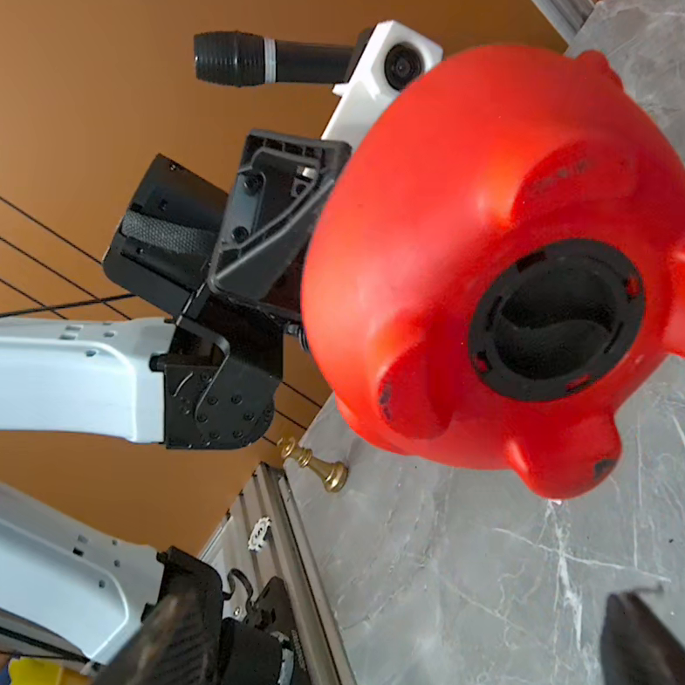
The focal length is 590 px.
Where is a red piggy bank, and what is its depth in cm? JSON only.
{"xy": [515, 263], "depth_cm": 12.9}
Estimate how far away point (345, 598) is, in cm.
50.9
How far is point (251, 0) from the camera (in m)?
0.684
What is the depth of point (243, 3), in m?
0.682
